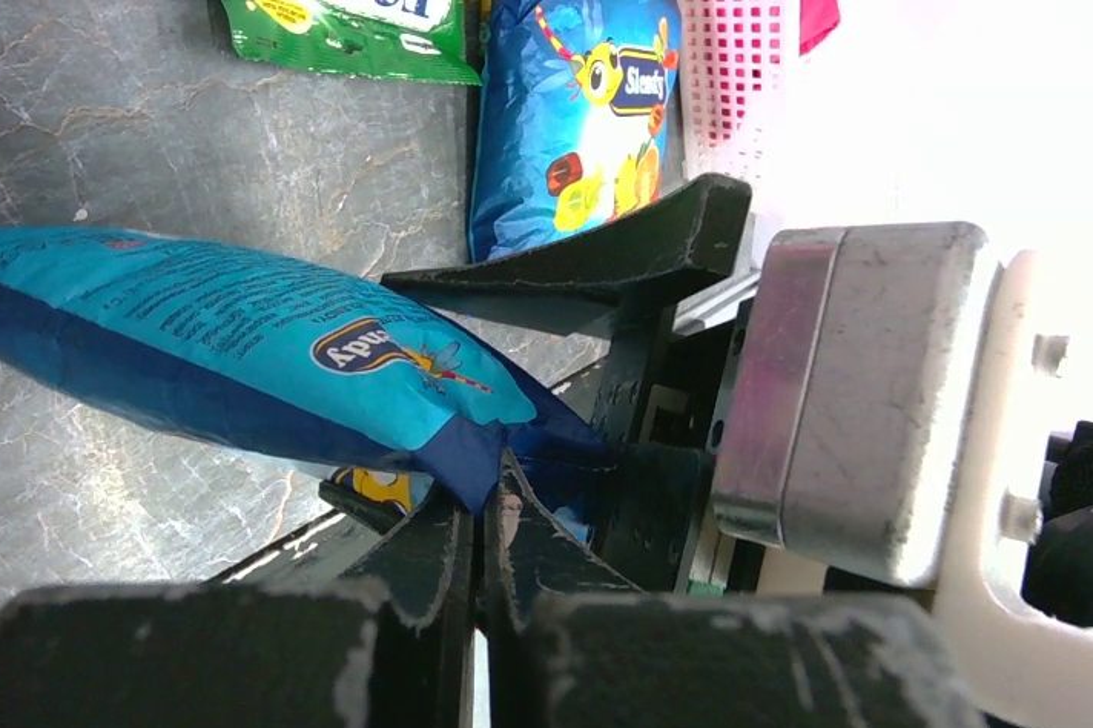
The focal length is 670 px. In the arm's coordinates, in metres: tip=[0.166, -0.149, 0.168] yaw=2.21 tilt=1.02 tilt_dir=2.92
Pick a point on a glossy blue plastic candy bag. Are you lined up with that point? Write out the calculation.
Glossy blue plastic candy bag: pixel (260, 354)
Going straight down, the gripper lands at: (144, 343)
Offset right in the picture ≈ -0.038 m, after correcting for the viewing angle (in raw pixels, the point is right of the landing spot)
Offset up in the picture ≈ 0.027 m
Picture right, in the arm's axes = (cos(yaw), sin(yaw)) = (cos(2.21), sin(2.21)) = (-0.597, 0.803)
Picture up, in the arm's axes = (-sin(yaw), cos(yaw)) = (-0.803, -0.597)
Move = offset right × picture right + offset up × picture up = -0.038 × (-0.597, 0.803) + 0.027 × (-0.803, -0.597) = (0.001, -0.047) m
New position = tip + move = (0.166, -0.149) + (0.001, -0.047) = (0.167, -0.196) m
Distance to move = √(0.001² + (-0.047)²) = 0.047 m
Lined up (within 0.02 m)? 0.047 ≥ 0.02, so no
